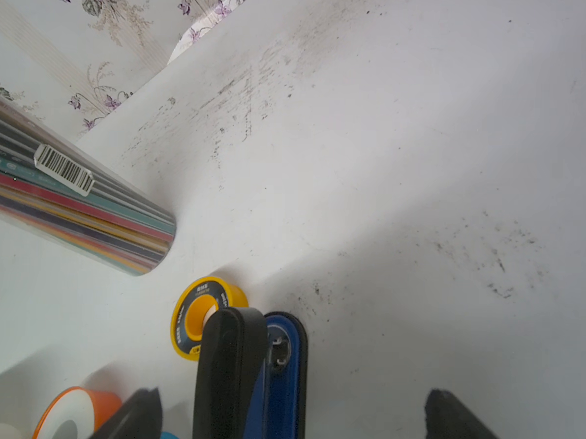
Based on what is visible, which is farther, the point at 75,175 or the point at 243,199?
the point at 243,199

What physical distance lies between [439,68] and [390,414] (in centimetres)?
22.1

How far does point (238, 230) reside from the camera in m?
0.272

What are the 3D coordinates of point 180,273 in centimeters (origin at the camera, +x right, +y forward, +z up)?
(-9.6, 28.0, -4.3)

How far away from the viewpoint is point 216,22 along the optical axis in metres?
0.508

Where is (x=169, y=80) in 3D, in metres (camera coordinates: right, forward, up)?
(-0.175, 0.466, 0.184)

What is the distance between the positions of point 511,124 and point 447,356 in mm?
136

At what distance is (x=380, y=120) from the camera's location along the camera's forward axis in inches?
10.01

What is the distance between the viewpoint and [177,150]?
1.217 feet

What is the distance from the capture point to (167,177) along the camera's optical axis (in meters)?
0.357

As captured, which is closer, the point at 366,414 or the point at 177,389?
the point at 366,414

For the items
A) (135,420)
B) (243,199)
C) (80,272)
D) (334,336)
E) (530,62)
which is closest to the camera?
(135,420)

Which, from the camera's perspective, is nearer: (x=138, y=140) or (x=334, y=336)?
(x=334, y=336)

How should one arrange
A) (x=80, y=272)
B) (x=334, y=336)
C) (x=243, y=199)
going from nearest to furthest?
(x=334, y=336) < (x=243, y=199) < (x=80, y=272)

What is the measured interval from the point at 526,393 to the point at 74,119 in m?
0.658

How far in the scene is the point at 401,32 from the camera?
0.288m

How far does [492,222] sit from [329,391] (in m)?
0.125

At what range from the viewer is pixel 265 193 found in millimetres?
276

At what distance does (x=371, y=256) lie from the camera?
0.685ft

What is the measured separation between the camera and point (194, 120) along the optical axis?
0.382 metres

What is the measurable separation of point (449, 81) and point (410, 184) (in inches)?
3.24

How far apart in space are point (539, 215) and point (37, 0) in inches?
23.66

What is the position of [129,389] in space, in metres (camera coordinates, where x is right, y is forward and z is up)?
(-0.126, 0.251, -0.121)
